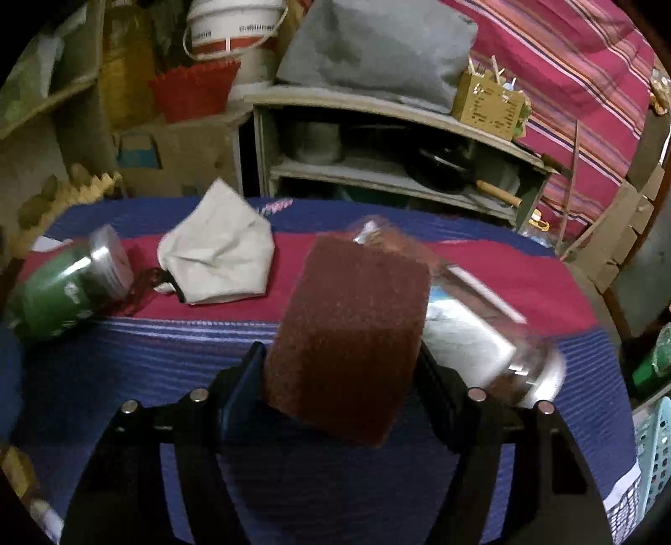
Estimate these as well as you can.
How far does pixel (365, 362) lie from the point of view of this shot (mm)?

roughly 96 millimeters

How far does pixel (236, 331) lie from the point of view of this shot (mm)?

roughly 150 millimeters

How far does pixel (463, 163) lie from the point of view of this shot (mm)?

roughly 559 millimeters

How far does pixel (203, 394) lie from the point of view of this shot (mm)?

roughly 68 millimeters

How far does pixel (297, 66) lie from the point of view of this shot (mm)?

roughly 532 millimeters

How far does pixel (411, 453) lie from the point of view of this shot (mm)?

roughly 110 millimeters

